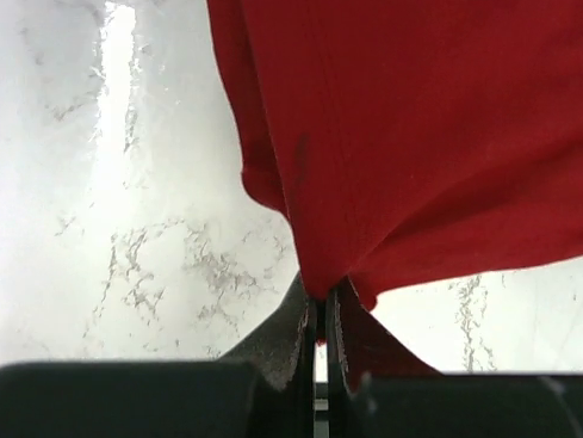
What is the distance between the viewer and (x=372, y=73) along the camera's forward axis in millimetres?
220

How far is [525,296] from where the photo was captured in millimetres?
313

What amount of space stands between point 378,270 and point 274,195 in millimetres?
74

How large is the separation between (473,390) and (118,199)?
0.23m

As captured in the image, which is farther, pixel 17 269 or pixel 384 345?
pixel 17 269

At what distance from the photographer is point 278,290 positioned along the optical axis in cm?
27.7

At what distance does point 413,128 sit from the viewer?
232 millimetres

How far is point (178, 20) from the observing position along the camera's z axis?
0.21 meters

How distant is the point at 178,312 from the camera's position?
0.27m

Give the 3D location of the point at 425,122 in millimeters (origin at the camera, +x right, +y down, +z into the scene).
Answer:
(68, -49, 233)

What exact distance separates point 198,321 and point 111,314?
47 mm

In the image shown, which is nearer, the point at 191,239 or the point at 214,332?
the point at 191,239

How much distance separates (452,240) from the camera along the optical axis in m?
0.26

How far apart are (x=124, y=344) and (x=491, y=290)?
0.23 m

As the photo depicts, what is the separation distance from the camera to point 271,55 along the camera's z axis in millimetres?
209

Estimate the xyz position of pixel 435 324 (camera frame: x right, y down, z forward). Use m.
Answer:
(0.097, 0.071, 0.308)

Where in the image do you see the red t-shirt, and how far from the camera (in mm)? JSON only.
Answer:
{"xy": [452, 99], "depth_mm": 233}

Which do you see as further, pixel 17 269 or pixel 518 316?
pixel 518 316
